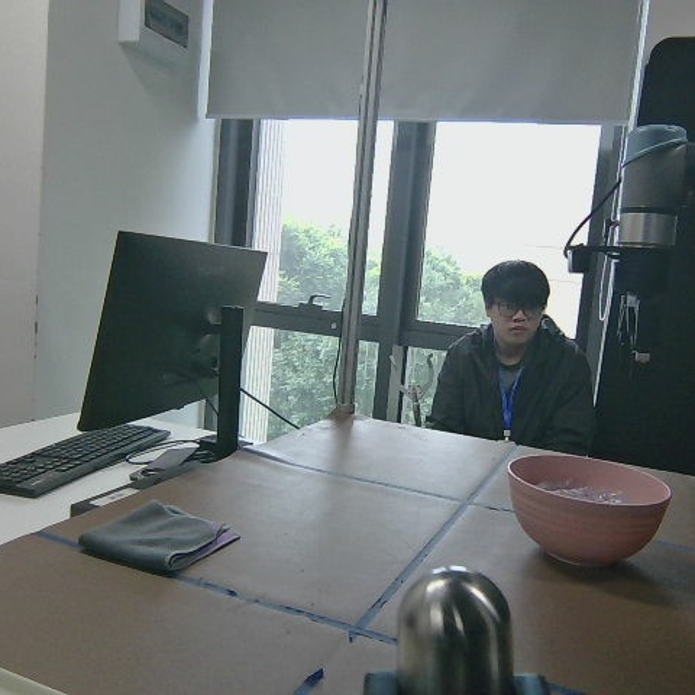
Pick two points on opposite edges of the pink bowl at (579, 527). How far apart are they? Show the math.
Actual span ≈ 16.7 cm
Opposite edges: (511, 499), (659, 523)
Span in the image = √((659 - 511)² + (523 - 499)²) = 150 px
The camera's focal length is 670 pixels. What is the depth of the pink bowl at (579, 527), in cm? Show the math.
Distance = focal length · actual span / span in the image = 670 · 16.7 / 150 = 74.6 cm
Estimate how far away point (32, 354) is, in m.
2.159
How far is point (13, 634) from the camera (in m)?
0.556
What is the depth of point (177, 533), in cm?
75.9
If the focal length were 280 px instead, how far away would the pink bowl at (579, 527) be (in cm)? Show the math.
Distance = focal length · actual span / span in the image = 280 · 16.7 / 150 = 31.2 cm
